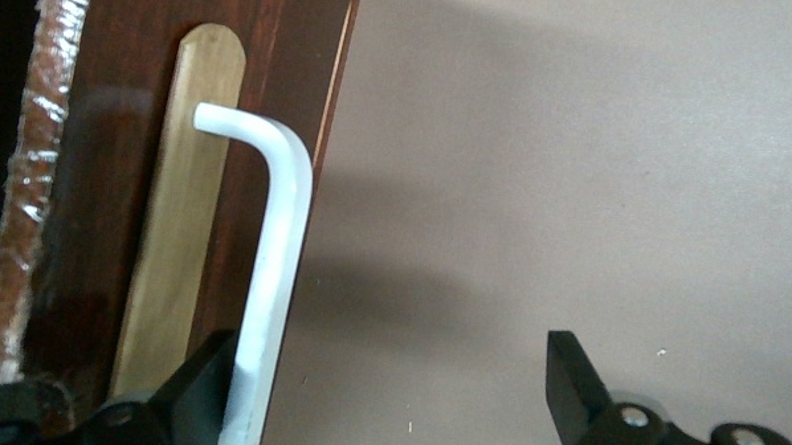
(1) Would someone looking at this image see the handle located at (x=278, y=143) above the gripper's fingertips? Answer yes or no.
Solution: Yes
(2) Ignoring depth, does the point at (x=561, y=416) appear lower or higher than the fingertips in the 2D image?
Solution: Lower
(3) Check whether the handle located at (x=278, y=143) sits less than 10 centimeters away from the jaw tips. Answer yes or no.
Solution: Yes
